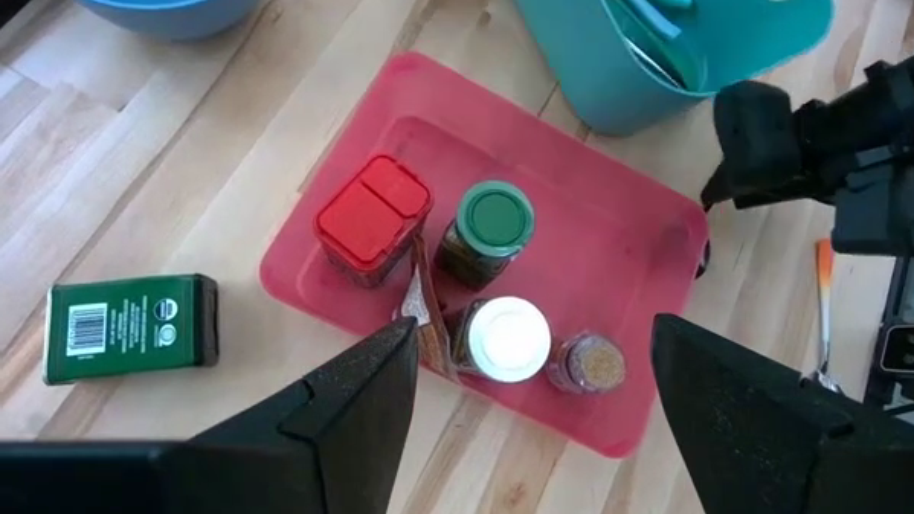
1. Is the red-lidded box at (371, 218) located up or down from the small spice jar at (588, 362), as seen in the picture?
up
2. Left or right: which way does the green packet travel to reach the green-lidded jar at (492, 224) in this shot?
right
3. As the camera sees it, how much left or right, up or down, and forward or back does the green packet at (131, 328) need to travel to get to the red-lidded box at (371, 218)? Use cm. Roughly is fine. Use signs: + is right and up and forward.
[+14, +6, -1]
4. left or right: which way does the white-lidded jar at (507, 340) go to reach the green packet?
left
5. To get the small spice jar at (588, 362) over to the red-lidded box at (371, 218), would it have to go right or left in the image?
left
6. To get the white-lidded jar at (507, 340) to the green-lidded jar at (492, 224), which way does it have to go in the frame: down or up?
up
7. Does pushing the gripper 20 centimetres ahead make its fingertips overshoot the green-lidded jar at (492, 224)? Yes or no?
Yes
